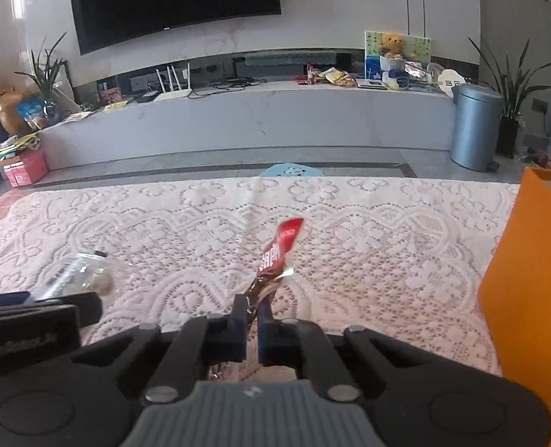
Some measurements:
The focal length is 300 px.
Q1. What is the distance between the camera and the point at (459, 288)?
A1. around 8.8 inches

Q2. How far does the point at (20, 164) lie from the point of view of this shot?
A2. around 56.7 inches

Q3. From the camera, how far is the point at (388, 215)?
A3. around 12.3 inches

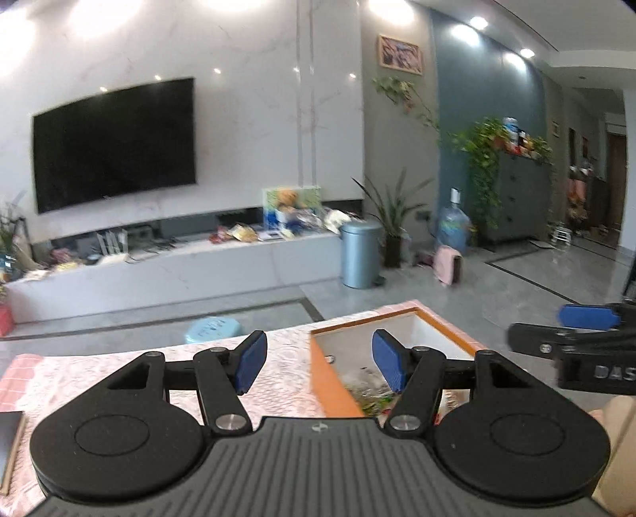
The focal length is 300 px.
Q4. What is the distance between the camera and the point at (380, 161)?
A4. around 84.0 inches

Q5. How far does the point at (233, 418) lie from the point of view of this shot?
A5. around 2.4 inches

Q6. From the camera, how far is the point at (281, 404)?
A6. around 17.5 inches

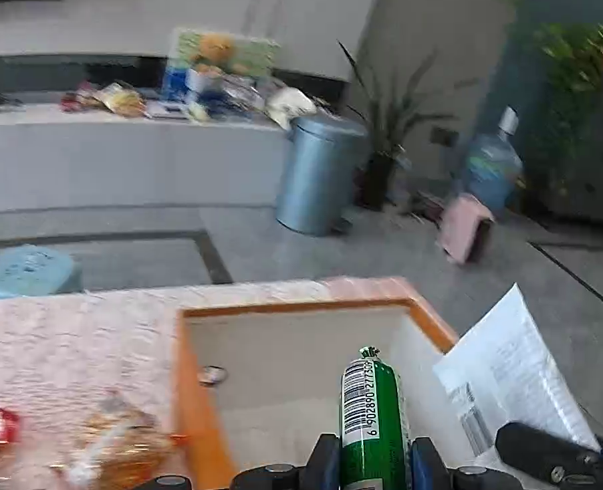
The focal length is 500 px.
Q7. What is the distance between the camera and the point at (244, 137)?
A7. around 66.8 inches

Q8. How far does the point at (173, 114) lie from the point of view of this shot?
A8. around 65.1 inches

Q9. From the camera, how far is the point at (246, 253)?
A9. around 60.8 inches

